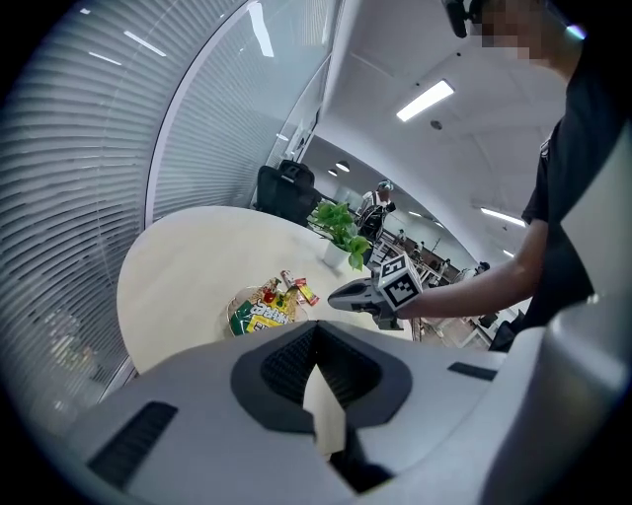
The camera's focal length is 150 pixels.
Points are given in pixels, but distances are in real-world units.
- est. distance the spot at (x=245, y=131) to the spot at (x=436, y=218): 4.8 m
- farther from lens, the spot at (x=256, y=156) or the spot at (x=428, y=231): The spot at (x=428, y=231)
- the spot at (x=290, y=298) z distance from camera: 0.3 m
